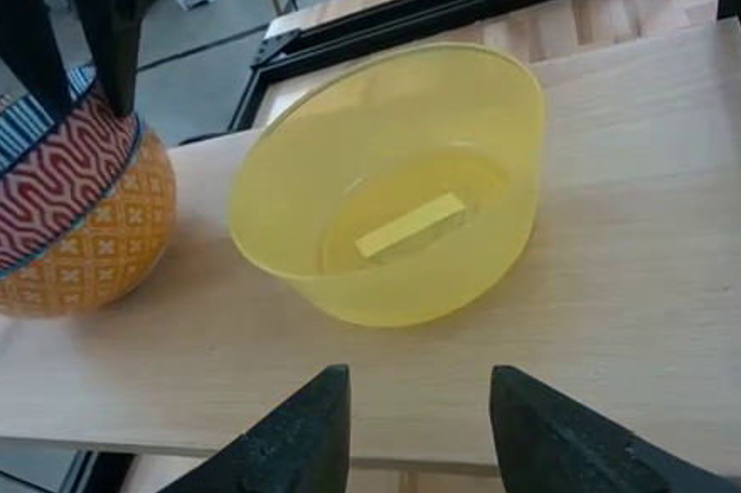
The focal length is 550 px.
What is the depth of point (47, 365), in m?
0.27
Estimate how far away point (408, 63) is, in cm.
22.5
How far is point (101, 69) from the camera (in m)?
0.21
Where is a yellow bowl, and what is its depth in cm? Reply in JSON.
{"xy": [388, 187], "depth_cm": 24.4}
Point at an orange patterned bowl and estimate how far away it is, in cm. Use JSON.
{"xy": [95, 263], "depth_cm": 23.3}
